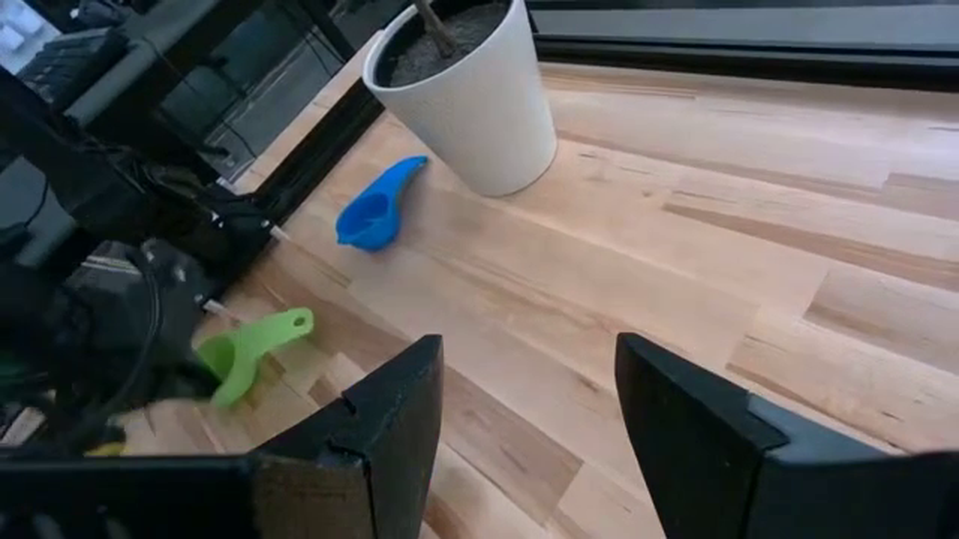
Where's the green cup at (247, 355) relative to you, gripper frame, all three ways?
22.4 centimetres left, 16.6 centimetres down, 28.1 centimetres forward
